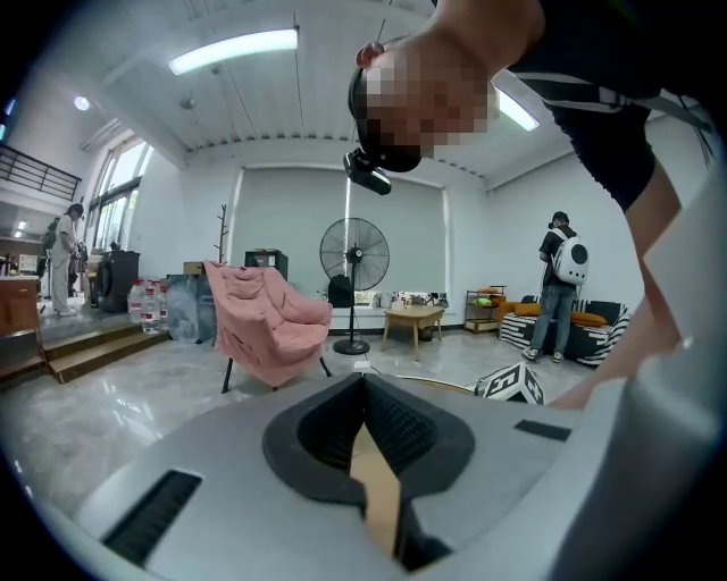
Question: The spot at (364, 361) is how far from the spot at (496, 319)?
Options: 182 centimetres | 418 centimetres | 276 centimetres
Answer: 276 centimetres

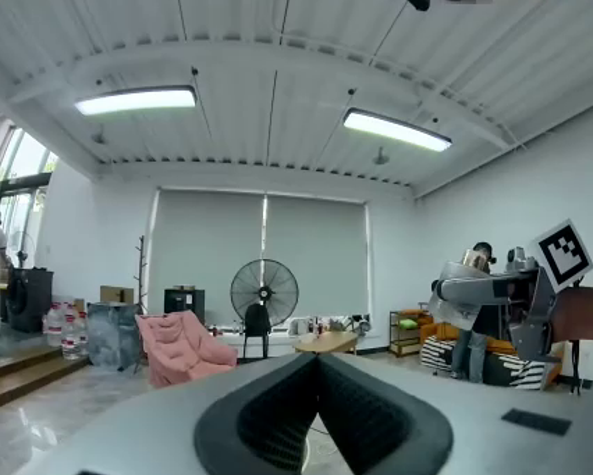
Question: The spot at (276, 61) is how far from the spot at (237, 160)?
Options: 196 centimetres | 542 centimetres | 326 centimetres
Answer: 196 centimetres

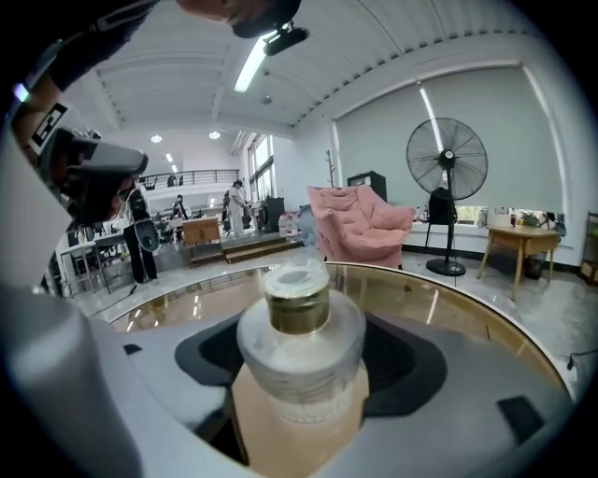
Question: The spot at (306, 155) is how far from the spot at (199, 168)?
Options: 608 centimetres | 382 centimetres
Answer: 608 centimetres

